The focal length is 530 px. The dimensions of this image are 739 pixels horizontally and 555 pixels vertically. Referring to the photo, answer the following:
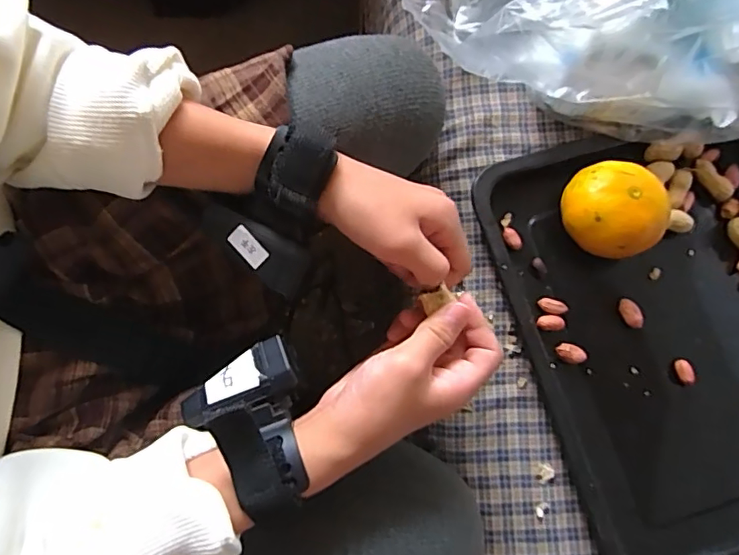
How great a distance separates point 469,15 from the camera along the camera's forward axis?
39.5 cm

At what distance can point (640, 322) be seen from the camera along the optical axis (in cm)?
37.8

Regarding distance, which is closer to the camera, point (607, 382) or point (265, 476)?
point (265, 476)

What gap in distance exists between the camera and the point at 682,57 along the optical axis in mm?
335

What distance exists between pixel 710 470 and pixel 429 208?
27.8 cm

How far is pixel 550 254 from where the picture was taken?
39.3cm

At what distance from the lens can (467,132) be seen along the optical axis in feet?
1.305

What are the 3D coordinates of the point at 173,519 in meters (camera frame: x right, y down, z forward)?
(-0.088, 0.109, 0.229)

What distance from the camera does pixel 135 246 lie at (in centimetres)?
31.0

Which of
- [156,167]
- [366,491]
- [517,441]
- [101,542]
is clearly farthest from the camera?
[517,441]

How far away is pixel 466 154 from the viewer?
396 millimetres

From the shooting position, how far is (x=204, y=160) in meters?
0.273

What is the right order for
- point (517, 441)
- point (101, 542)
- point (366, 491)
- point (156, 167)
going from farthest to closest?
point (517, 441)
point (366, 491)
point (156, 167)
point (101, 542)

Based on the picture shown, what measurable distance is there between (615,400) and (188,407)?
285mm

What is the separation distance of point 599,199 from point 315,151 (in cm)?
20.0

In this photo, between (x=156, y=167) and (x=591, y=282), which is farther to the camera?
(x=591, y=282)

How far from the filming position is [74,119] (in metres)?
0.247

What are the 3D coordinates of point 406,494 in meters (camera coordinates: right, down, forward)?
(0.020, 0.123, 0.303)

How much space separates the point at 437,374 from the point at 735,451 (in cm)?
25.0

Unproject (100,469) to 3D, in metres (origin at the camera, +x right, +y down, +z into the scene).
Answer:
(-0.137, 0.098, 0.256)

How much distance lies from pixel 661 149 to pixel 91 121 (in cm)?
38.2

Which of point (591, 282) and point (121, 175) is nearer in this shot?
point (121, 175)

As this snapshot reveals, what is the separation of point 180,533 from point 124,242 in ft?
0.559
